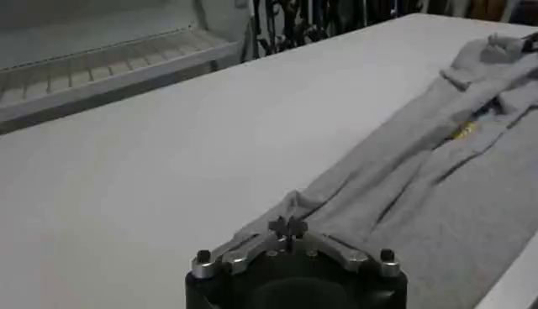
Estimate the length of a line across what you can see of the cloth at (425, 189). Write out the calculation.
True size: about 19.5 cm
Edges: (376, 130), (498, 277)
Apparent size = sqrt((498 - 376)^2 + (277 - 130)^2) = 191 px
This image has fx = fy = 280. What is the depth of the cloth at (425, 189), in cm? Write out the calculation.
Distance from the camera = focal length * true size / apparent size = 280 * 19.5 / 191 = 28.6 cm
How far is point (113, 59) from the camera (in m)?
0.99
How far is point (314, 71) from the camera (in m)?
0.56
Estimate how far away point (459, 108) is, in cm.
36.2
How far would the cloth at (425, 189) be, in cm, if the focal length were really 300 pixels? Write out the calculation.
Distance from the camera = focal length * true size / apparent size = 300 * 19.5 / 191 = 30.6 cm
